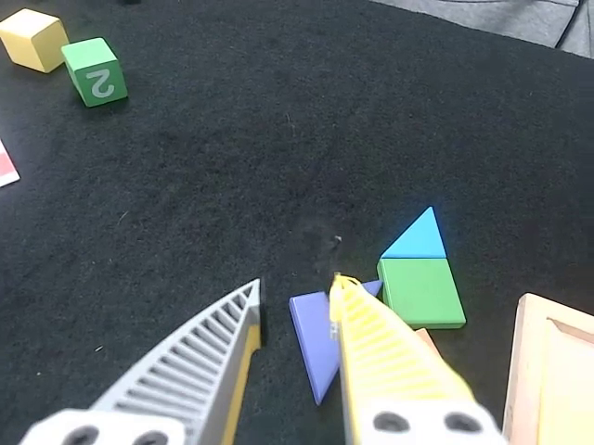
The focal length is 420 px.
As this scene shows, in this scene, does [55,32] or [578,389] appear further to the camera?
[55,32]

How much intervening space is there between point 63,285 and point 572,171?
29.4cm

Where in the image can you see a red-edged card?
(5, 167)

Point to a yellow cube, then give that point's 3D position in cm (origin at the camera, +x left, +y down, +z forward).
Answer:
(32, 39), at (15.9, -11.2, 26.5)

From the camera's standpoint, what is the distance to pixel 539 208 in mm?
243

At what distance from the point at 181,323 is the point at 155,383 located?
0.104 meters

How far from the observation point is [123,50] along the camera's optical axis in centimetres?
30.8

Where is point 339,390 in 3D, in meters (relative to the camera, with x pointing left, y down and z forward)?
(-0.022, 0.072, 0.177)

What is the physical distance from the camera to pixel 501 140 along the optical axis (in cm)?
27.4

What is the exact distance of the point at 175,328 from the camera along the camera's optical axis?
0.617 ft

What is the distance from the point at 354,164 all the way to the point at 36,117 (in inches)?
7.78

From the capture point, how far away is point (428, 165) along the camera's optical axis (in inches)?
10.14

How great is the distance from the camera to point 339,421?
0.558 ft

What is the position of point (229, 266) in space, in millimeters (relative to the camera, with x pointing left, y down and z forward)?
(28, 24, 208)

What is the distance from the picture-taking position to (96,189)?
232 millimetres

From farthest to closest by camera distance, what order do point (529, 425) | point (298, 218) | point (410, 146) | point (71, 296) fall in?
point (410, 146) → point (298, 218) → point (71, 296) → point (529, 425)

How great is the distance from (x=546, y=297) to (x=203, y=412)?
0.192 metres

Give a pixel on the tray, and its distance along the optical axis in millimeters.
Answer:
(538, 371), 181 millimeters

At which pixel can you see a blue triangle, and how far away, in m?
(416, 236), 0.217 m

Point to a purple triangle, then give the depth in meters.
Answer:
(314, 345), 0.179 meters

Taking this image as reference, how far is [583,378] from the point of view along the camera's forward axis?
7.24 inches

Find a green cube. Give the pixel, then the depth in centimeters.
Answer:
[96,71], 25.7 centimeters
